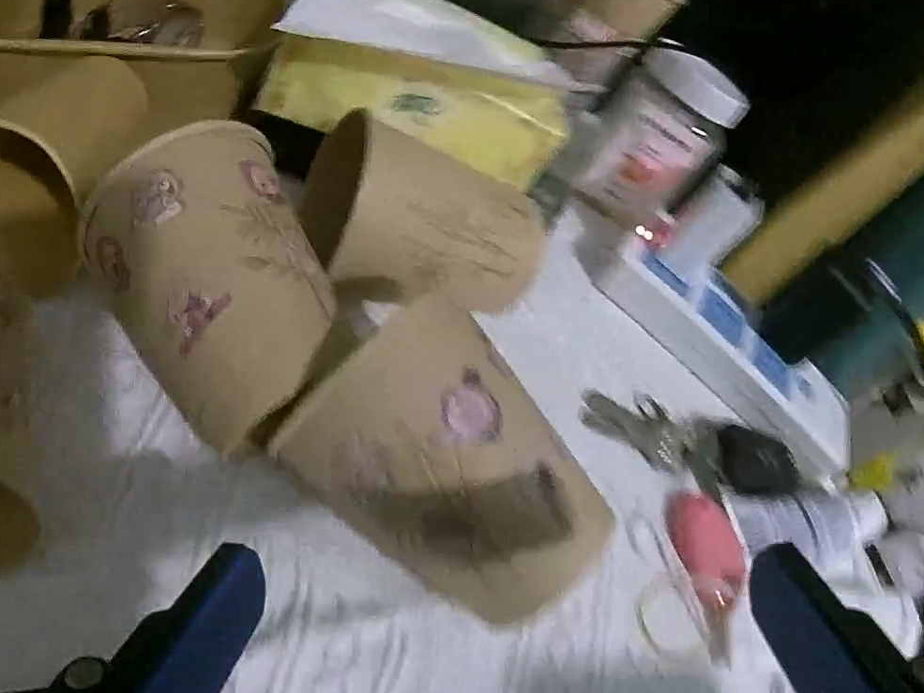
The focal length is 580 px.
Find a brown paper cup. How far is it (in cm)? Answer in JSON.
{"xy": [419, 442], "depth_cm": 15.0}
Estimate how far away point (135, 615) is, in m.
0.13
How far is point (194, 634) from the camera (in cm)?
7.8
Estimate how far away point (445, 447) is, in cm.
15.1
